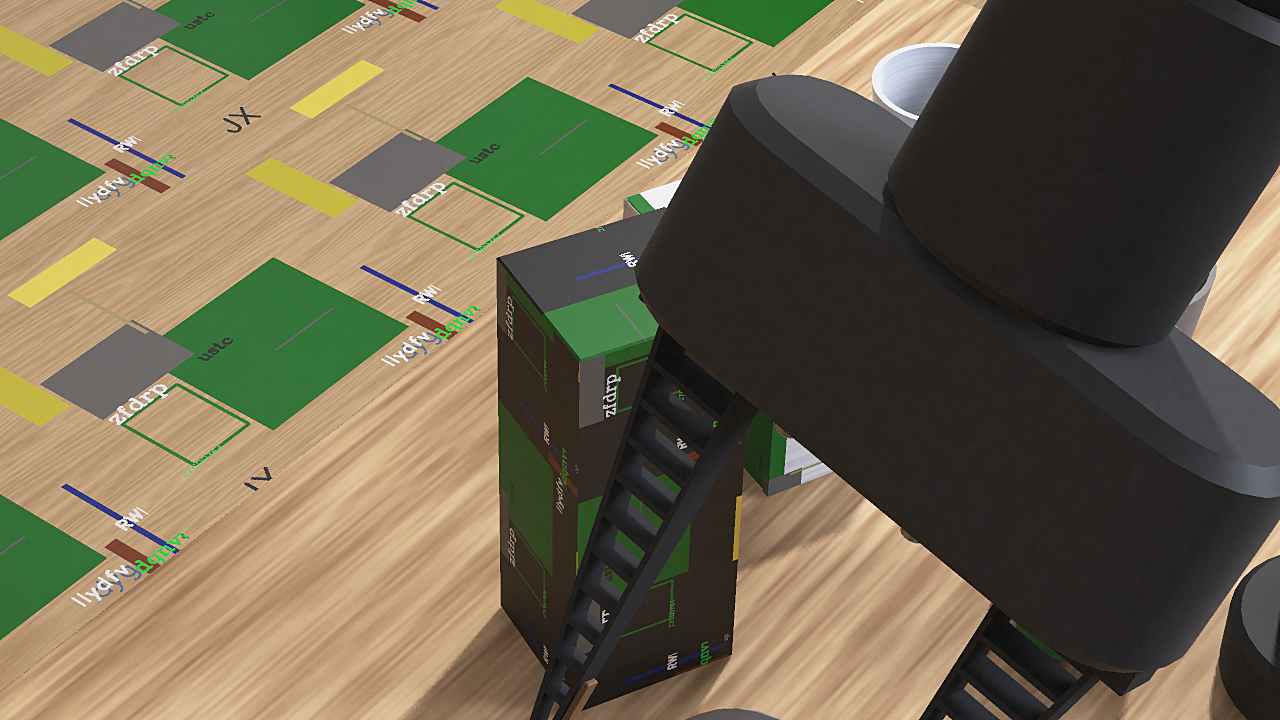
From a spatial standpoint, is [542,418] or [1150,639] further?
[542,418]

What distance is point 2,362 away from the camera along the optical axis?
2361 millimetres

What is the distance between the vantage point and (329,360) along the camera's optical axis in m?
2.373

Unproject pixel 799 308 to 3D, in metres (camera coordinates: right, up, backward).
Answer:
(0.031, 0.010, -0.546)

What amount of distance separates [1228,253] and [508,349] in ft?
1.466

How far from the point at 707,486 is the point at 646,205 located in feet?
2.084

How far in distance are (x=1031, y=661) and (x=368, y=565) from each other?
63.4cm

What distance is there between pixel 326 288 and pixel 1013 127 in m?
1.968

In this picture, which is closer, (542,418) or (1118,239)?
(1118,239)

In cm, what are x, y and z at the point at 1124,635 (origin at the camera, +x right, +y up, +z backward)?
(9.1, -5.2, -52.4)

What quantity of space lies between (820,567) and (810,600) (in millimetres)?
20

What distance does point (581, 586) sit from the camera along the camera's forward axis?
612 mm

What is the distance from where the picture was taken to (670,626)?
1.095 metres

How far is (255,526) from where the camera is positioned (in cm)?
117.7

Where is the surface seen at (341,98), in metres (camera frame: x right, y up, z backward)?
(-0.287, 0.251, -2.674)

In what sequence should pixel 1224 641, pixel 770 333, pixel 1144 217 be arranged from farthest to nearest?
pixel 1224 641 → pixel 770 333 → pixel 1144 217

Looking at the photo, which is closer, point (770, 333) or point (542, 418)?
point (770, 333)

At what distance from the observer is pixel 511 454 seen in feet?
3.531

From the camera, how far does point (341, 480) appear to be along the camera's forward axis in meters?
1.201

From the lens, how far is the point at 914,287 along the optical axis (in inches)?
20.91

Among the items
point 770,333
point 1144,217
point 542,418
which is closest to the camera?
point 1144,217

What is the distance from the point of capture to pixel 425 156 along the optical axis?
2604 millimetres

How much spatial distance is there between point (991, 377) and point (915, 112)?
2.603ft
